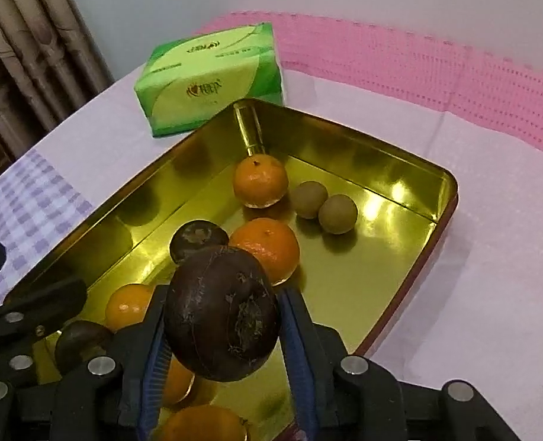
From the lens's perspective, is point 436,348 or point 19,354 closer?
point 19,354

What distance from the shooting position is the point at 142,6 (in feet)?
2.271

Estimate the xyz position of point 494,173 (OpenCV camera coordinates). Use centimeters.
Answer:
(17.0, -3.3, 23.8)

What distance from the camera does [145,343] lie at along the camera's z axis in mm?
83

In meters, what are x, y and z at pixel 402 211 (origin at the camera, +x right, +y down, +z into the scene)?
(0.088, -0.006, 0.232)

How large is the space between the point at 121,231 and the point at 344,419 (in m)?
0.212

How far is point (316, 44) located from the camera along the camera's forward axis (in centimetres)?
40.9

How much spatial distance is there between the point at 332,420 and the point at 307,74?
35.8 cm

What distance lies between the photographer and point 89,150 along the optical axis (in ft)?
1.173

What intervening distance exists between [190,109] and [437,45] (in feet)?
0.956

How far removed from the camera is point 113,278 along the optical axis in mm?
239

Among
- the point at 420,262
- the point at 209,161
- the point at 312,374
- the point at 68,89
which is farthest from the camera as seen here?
the point at 68,89

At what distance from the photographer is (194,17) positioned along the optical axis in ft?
2.060

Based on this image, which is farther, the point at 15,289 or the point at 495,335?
the point at 15,289

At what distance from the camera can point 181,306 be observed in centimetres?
9.4

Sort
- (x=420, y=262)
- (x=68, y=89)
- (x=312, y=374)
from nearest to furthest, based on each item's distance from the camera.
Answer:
(x=312, y=374) → (x=420, y=262) → (x=68, y=89)

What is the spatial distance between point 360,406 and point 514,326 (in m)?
0.162

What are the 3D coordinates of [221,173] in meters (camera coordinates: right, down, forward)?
(-0.040, -0.037, 0.285)

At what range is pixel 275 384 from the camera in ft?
0.590

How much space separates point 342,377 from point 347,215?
152 mm

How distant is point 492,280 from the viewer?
0.627 feet

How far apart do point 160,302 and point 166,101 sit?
255mm

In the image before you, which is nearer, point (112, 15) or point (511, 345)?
point (511, 345)
